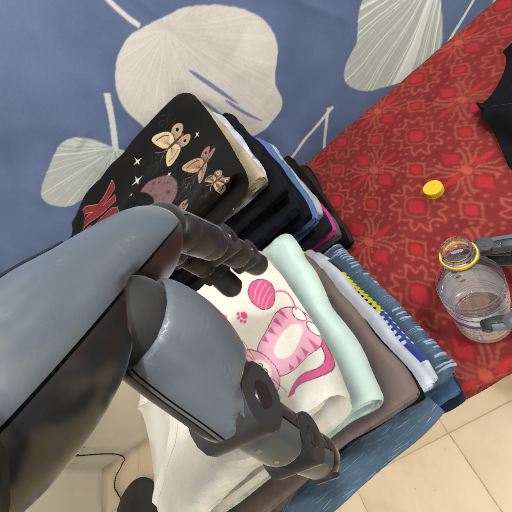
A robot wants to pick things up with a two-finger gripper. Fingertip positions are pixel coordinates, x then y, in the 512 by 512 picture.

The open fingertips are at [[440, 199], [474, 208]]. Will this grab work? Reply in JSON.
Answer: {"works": false, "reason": "misses"}

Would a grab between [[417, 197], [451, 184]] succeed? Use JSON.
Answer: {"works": true}

